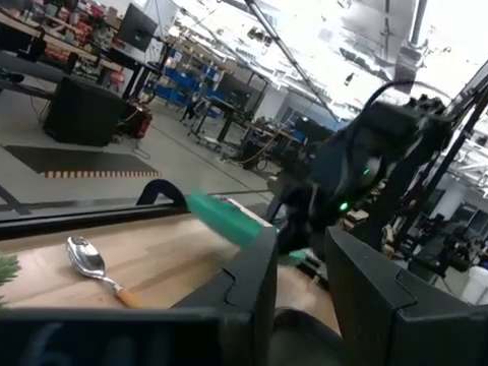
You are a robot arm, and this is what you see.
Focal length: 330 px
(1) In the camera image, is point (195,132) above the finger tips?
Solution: Yes.
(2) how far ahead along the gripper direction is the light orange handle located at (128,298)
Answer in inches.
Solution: Approximately 8.8 inches.
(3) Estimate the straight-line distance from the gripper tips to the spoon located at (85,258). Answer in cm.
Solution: That's about 38.8 centimeters.
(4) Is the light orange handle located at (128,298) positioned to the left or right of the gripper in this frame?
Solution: Left, no doubt.
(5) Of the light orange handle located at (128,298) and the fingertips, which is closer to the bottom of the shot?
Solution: The light orange handle located at (128,298) is nearer the bottom of the shot than the fingertips.
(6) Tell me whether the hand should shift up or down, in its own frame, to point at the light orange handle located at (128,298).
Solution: The gripper should go down.
